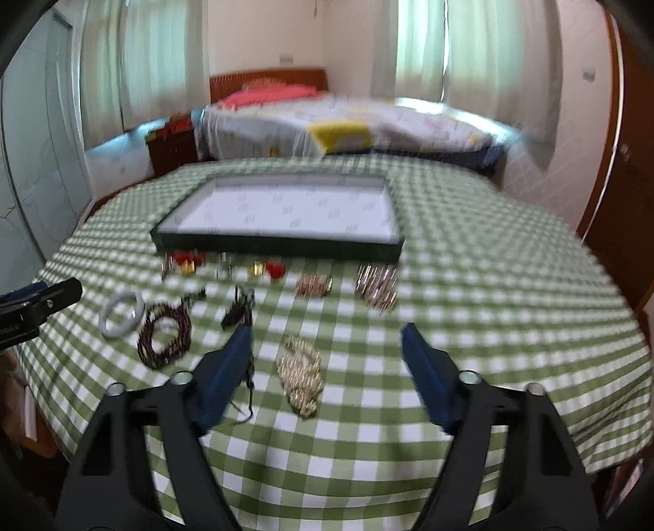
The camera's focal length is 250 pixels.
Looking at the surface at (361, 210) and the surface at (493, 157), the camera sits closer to the surface at (361, 210).
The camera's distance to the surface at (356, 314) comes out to 23cm.
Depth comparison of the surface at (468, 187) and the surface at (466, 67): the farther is the surface at (466, 67).
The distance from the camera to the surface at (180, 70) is 153cm.
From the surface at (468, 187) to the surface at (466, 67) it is 147cm.
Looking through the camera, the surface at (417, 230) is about 34cm away.
